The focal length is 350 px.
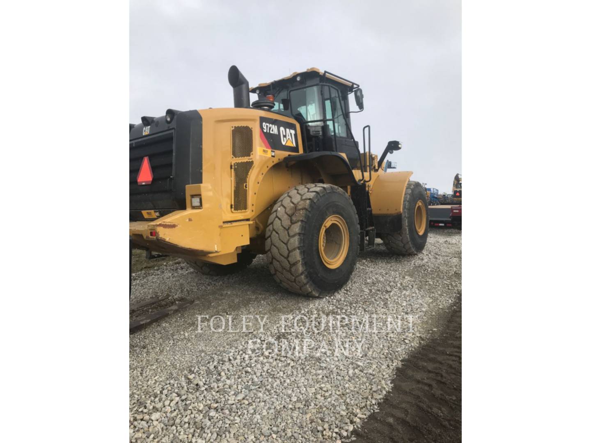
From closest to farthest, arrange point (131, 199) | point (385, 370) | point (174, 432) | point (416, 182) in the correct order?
point (174, 432) < point (385, 370) < point (131, 199) < point (416, 182)

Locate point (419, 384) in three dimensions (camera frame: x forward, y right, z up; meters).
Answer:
(2.38, 0.85, -1.12)

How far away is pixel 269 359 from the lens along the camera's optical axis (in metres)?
2.64

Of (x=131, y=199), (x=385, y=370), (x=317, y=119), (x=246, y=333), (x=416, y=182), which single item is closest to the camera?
(x=385, y=370)

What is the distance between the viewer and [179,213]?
9.86ft

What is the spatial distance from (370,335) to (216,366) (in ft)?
4.38

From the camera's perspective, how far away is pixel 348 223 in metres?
4.23

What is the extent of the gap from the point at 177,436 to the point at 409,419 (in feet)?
4.35

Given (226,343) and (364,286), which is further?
(364,286)

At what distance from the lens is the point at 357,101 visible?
16.9ft

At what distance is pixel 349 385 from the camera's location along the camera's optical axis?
2.33m

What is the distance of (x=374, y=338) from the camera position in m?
3.00

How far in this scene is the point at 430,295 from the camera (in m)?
4.15

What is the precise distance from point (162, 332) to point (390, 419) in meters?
2.13

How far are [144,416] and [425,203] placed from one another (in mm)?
5835

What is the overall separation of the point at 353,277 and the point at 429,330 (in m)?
1.55

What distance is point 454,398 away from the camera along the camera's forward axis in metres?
2.23

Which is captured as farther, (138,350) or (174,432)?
(138,350)

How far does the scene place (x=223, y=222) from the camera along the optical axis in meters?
3.33

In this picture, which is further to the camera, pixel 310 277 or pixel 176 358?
pixel 310 277

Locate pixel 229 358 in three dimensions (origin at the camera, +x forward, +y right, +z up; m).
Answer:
(2.68, -0.51, -1.05)

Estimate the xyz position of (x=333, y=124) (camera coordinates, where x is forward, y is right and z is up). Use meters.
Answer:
(4.76, 0.52, 1.33)

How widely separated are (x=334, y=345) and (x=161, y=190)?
7.28ft
